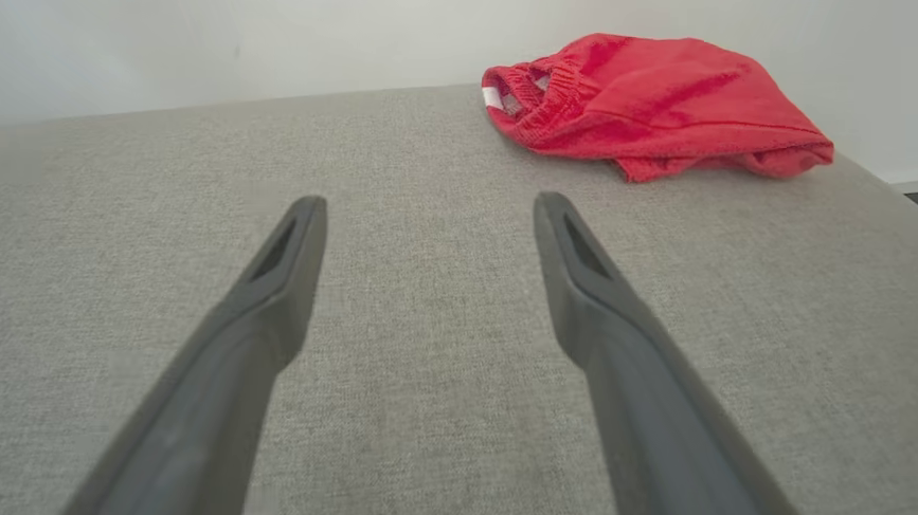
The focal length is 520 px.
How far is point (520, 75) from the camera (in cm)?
36.3
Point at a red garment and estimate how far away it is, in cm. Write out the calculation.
Pixel: (662, 105)
Endpoints: (488, 107), (796, 107)
Size in pixels = 796 - 488 = 308 px
True size ~ 19.2 cm
Distance = focal length * true size / size in pixels = 520 * 19.2 / 308 = 32.4 cm
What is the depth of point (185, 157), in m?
0.334
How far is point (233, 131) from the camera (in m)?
0.369
